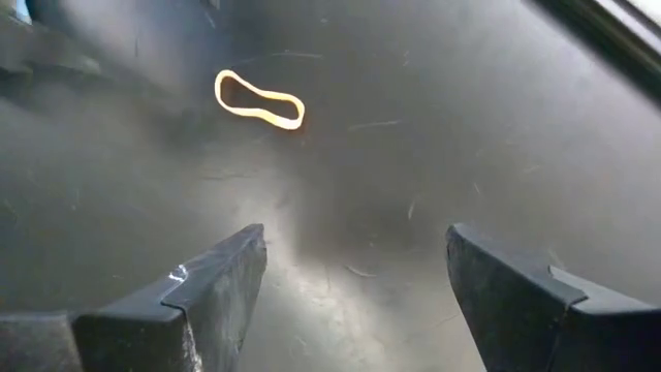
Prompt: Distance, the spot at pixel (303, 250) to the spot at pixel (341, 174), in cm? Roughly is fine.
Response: approx. 6 centimeters

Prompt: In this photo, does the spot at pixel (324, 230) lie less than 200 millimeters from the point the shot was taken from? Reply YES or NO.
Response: NO

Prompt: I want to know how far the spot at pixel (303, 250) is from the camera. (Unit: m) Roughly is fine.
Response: approx. 0.24 meters

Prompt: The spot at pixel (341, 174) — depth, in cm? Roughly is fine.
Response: approx. 24 centimeters

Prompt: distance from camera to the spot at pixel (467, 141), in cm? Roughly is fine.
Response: approx. 23 centimeters

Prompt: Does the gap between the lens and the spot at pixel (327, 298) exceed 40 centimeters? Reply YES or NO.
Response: NO

